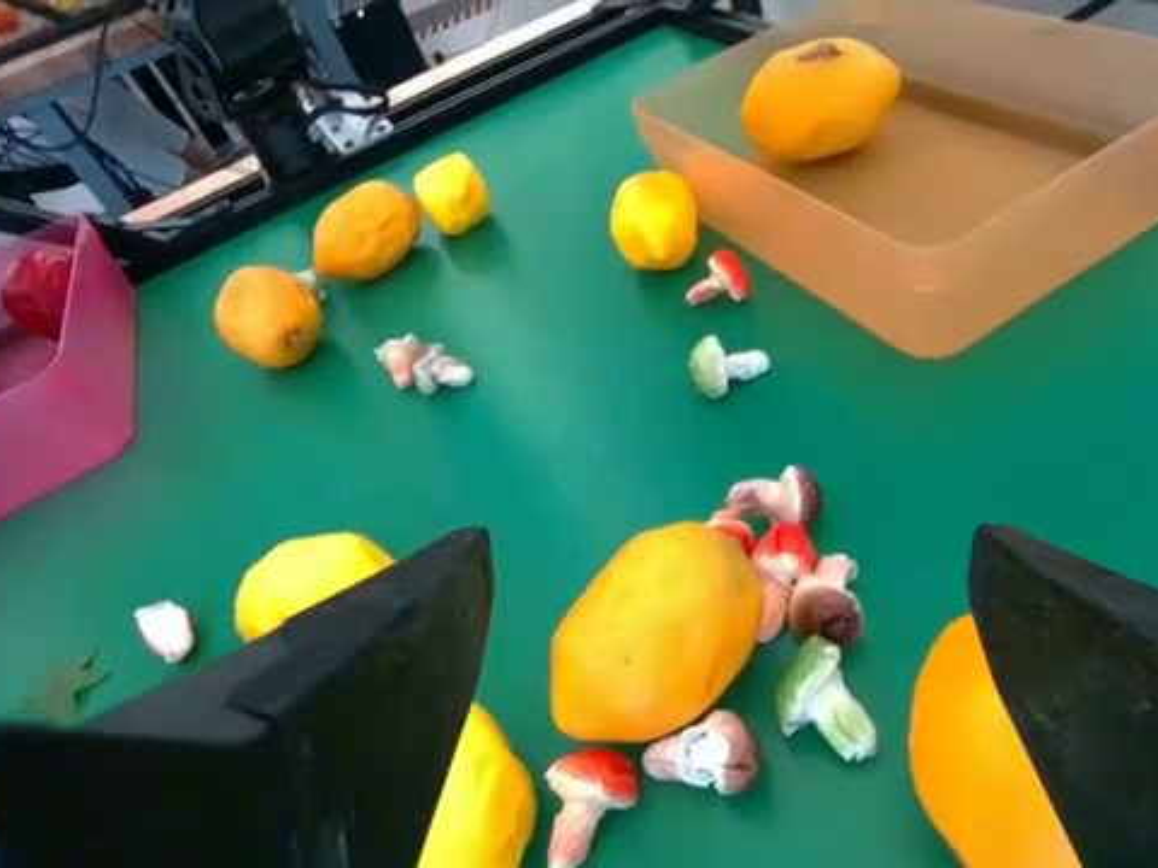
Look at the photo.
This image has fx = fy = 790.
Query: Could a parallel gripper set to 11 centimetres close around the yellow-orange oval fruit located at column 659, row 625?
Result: yes
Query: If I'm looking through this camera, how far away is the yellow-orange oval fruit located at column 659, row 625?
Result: 23.6 centimetres
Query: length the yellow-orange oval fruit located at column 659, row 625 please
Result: 7.7 centimetres
